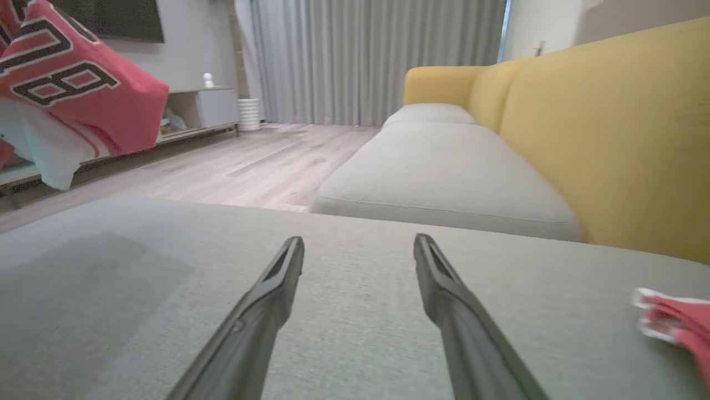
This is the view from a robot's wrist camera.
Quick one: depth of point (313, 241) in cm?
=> 33.3 cm
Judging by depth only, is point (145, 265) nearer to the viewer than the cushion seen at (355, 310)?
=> No
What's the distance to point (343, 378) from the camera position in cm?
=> 17.9 cm
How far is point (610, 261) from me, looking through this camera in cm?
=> 30.9 cm
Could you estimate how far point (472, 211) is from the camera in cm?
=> 52.7 cm
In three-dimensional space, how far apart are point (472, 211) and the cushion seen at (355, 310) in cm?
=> 38.5 cm
